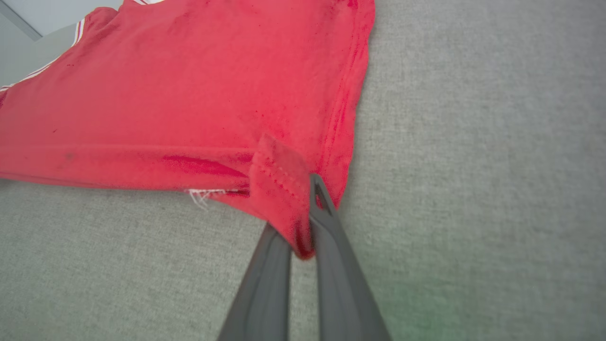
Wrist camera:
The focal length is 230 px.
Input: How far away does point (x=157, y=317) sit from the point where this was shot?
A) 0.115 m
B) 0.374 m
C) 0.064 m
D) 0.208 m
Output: A
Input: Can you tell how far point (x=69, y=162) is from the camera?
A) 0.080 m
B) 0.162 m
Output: B
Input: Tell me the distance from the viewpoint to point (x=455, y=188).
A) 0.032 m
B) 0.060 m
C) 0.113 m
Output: C
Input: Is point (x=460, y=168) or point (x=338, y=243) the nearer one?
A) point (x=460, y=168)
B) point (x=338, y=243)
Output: B
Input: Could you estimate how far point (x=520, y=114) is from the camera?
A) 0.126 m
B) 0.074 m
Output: A
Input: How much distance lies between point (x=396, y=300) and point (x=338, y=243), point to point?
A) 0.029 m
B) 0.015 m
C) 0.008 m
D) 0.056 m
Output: D
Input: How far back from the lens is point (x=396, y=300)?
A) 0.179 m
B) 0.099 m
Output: B
